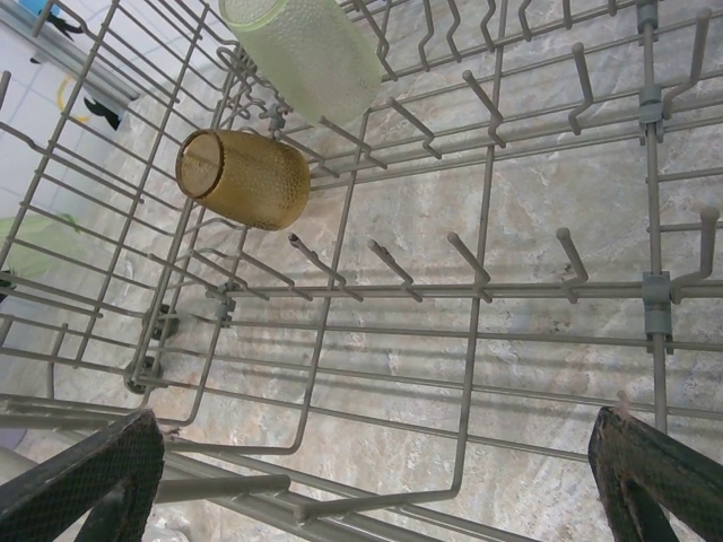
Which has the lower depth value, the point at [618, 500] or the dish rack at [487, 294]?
the point at [618, 500]
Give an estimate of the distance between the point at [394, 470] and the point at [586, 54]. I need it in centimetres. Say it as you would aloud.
thirty-two centimetres
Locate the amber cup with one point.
[243, 178]
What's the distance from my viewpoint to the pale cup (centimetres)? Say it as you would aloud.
twenty-nine centimetres
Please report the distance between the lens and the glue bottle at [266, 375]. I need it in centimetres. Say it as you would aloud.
not in frame
